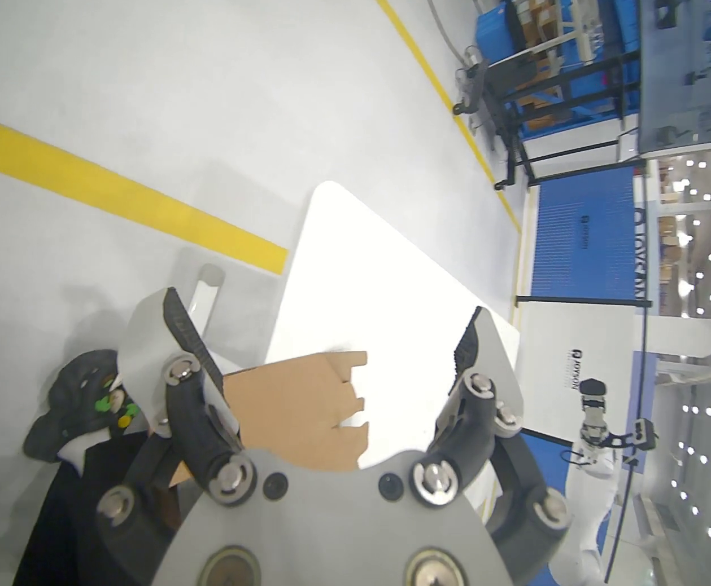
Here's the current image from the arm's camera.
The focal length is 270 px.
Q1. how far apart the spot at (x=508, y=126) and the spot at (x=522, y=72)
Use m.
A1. 0.477 meters

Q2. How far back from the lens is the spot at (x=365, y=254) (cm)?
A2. 34.0 centimeters

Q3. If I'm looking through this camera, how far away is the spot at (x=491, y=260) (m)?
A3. 2.659 meters

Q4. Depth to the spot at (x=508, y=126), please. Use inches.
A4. 90.1 inches

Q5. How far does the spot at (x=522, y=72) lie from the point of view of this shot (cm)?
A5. 184.8 centimeters

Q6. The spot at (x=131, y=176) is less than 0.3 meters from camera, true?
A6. No

